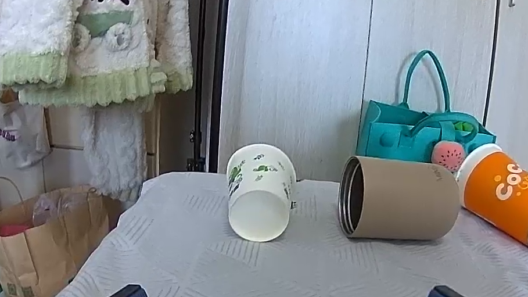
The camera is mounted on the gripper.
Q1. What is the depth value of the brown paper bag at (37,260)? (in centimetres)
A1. Approximately 84.7 centimetres.

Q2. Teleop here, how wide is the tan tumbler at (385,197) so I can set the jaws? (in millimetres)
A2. Approximately 72 millimetres.

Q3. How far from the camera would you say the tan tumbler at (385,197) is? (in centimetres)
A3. Approximately 37.4 centimetres.

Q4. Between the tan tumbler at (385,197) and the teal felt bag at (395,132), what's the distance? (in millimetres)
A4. Approximately 527 millimetres.

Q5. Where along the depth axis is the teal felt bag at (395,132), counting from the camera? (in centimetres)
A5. Approximately 86.6 centimetres.

